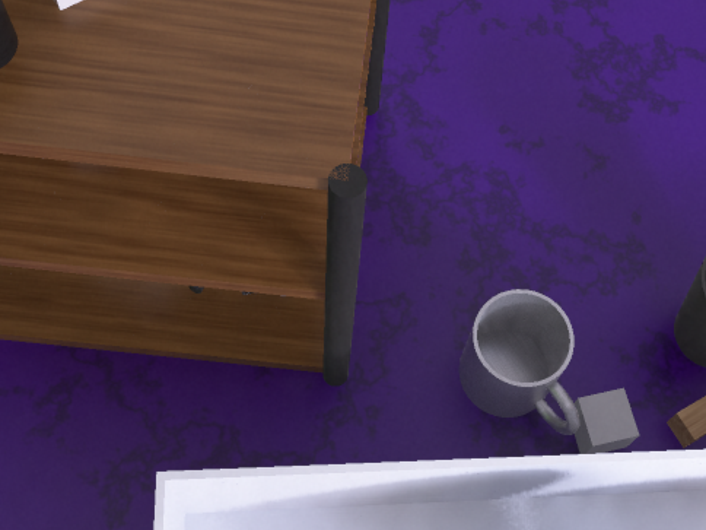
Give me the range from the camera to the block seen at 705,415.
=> 82.2 cm
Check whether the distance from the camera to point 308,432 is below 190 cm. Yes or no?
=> yes
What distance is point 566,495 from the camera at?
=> 81.7 cm
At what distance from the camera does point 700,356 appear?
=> 84.7 cm
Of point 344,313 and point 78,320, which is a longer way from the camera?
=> point 78,320
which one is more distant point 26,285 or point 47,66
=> point 26,285
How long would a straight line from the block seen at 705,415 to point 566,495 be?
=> 12.6 cm
